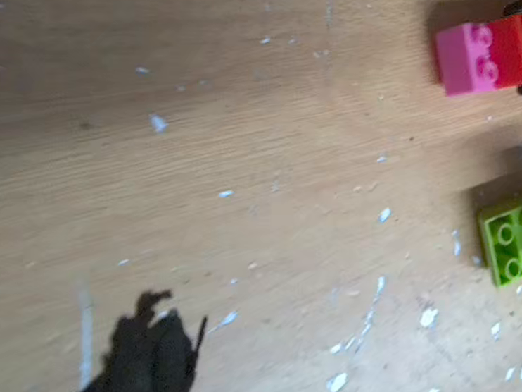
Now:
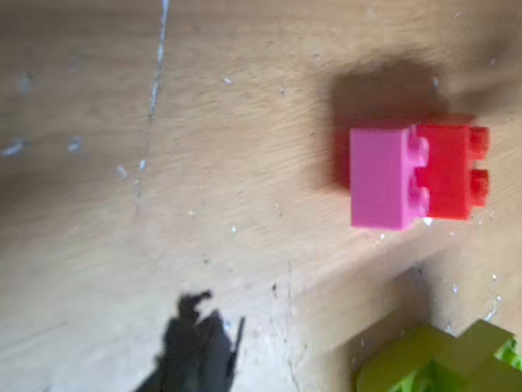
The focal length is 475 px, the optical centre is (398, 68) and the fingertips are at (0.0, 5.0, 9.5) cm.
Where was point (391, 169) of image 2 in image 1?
[461, 50]
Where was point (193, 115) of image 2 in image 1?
[351, 26]
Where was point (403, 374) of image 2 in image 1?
[511, 208]
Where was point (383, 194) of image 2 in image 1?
[459, 69]
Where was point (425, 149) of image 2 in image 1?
[486, 35]
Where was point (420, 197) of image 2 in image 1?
[488, 70]
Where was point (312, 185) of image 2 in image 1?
[429, 75]
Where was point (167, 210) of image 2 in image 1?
[342, 80]
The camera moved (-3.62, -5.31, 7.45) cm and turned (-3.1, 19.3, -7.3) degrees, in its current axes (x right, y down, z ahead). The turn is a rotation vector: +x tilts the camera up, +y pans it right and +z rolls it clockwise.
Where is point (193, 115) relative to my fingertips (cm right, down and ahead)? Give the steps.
Match in image 1: (351, 26)
Lens distortion: small
With the camera's turn undone = (351, 26) rotated by (3.1, -19.3, 7.3) degrees = (185, -23)
Parallax in y = -23 - 115 = -138 px
Pixels from centre = -23 - 68 = -91 px
Depth = (focal length * move down - pixels from centre * move ahead) / parallax = (475 * (-5.31) - (-91) * 7.45) / (-138) = (-2522.25 - (-677.95)) / (-138) = -1844.3 / (-138) = 13.4 cm
Right of the camera = (x - centre x) * depth / focal length = (193 - 398) * 13.4 / 475 = -5.8 cm
Down from the camera = (y - centre y) * depth / focal length = (115 - 68) * 13.4 / 475 = 1.3 cm
Offset = (right, down, depth) - fingertips = (-5.8, 1.3, 13.4) - (0.0, 5.0, 9.5) = (-5.8, -3.7, 3.9) cm
Would the fingertips close on that exact spot? no
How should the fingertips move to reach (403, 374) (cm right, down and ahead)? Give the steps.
Match in image 1: (511, 208)
Lens distortion: small
With the camera's turn undone = (511, 208) rotated by (3.1, -19.3, 7.3) degrees = (332, 181)
Parallax in y = 181 - 374 = -193 px
Pixels from centre = 181 - 68 = 113 px
Depth = (focal length * move down - pixels from centre * move ahead) / parallax = (475 * (-5.31) - 113 * 7.45) / (-193) = (-2522.25 - 841.85) / (-193) = -3364.1 / (-193) = 17.4 cm
Right of the camera: about 0.1 cm
Down from the camera: about 10.5 cm
Offset = (right, down, depth) - fingertips = (0.1, 10.5, 17.4) - (0.0, 5.0, 9.5) = (0.1, 5.5, 7.9) cm
Would the fingertips close on that exact spot? no
